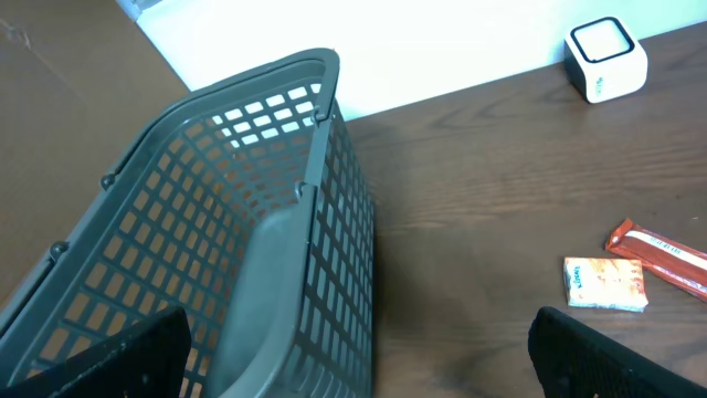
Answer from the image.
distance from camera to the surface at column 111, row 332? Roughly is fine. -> 37 centimetres
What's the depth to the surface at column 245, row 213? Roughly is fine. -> 63 centimetres
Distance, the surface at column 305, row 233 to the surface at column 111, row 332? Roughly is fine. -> 28 centimetres
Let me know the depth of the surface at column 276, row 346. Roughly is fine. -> 20 centimetres
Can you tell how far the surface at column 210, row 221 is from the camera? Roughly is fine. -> 55 centimetres
